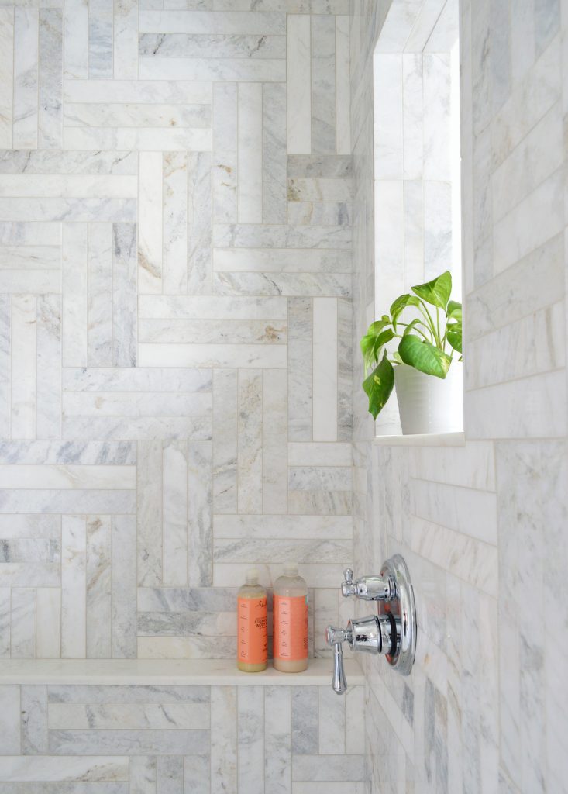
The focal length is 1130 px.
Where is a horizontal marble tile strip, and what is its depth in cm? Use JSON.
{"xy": [127, 716], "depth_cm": 224.0}
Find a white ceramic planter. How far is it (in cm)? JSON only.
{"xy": [429, 400], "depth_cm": 182.3}
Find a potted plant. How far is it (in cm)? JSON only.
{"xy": [418, 358], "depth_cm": 176.4}
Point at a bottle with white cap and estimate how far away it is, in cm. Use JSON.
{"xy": [290, 622], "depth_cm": 226.1}
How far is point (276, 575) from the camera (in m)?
2.376
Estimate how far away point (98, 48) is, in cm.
240.6
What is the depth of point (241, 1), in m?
2.407
